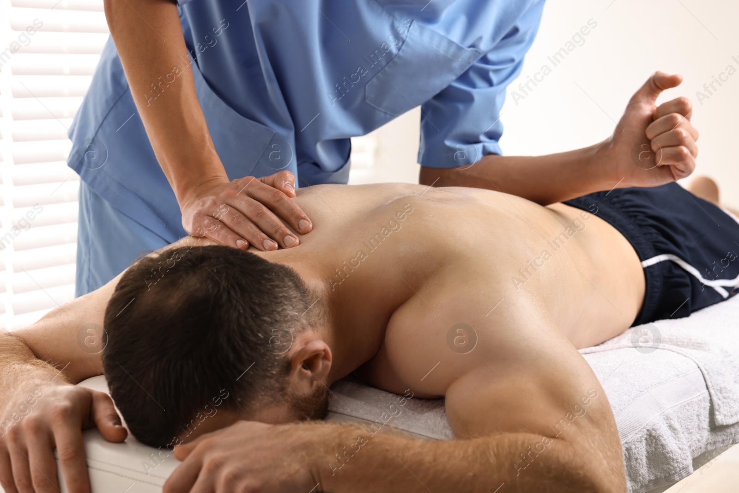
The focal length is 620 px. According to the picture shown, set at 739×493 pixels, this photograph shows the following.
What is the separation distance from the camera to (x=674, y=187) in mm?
1690

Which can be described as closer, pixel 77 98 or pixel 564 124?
pixel 77 98

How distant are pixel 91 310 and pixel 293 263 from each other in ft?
1.13

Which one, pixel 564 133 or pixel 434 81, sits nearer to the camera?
pixel 434 81

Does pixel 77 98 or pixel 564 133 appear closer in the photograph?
pixel 77 98

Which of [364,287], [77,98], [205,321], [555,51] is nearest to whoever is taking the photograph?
[205,321]

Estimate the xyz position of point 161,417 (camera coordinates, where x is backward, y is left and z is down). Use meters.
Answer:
(-0.75, 0.25, 0.21)

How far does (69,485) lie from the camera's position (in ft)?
2.42

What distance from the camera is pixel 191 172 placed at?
1.09 metres

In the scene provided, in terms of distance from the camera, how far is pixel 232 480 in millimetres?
640

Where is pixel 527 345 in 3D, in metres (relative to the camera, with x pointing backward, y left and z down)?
(-0.80, -0.20, 0.13)

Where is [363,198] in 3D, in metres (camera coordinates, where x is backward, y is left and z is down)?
(-1.15, 0.01, -0.09)

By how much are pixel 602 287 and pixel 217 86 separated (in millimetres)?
873

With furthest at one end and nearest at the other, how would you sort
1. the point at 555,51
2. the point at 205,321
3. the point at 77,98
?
the point at 555,51 → the point at 77,98 → the point at 205,321

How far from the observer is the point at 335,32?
1274mm

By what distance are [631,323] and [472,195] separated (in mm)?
471

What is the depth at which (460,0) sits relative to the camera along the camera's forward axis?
1366 millimetres

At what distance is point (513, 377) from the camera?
2.51 feet

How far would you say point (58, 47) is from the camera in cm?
206

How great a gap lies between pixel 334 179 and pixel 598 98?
1.46 meters

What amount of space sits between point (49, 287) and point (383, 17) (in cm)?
151

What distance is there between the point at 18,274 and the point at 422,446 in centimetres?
182

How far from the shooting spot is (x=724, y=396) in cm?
110
